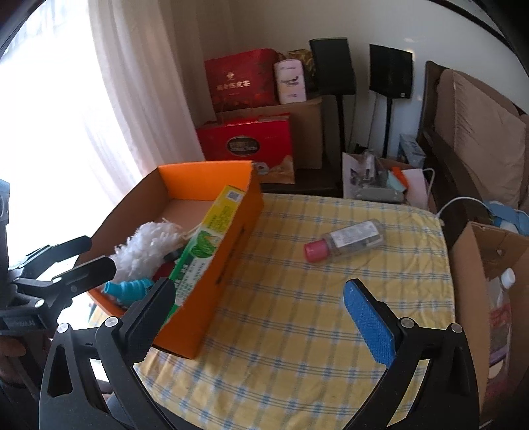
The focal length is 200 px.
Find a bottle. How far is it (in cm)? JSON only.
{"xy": [366, 235], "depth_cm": 25.9}
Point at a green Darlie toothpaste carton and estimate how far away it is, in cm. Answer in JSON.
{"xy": [195, 259], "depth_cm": 23.3}
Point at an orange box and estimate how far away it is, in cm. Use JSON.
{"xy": [177, 193], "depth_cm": 44.0}
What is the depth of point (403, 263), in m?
0.24
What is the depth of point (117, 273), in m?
0.25
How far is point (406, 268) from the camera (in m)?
0.24
